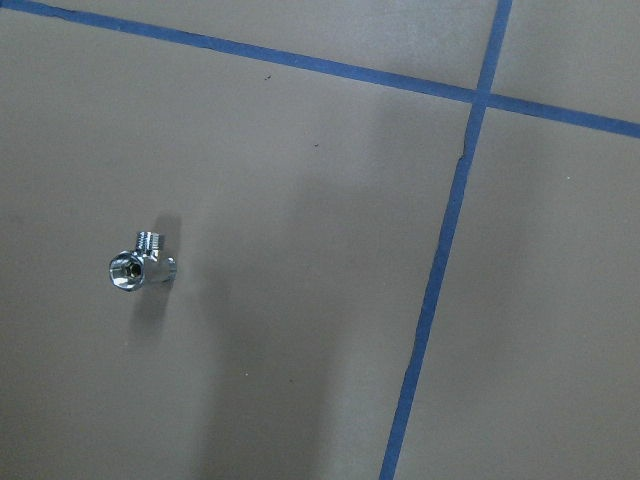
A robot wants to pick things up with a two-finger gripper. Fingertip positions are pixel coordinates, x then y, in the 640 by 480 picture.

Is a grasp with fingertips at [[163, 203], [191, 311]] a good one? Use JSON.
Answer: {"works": false, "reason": "slips"}

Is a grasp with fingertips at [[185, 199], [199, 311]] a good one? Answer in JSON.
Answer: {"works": false, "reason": "misses"}

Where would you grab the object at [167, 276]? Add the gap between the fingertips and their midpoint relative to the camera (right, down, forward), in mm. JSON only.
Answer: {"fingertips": [[139, 203], [150, 320]], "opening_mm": 85, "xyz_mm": [-127, 16, 332]}

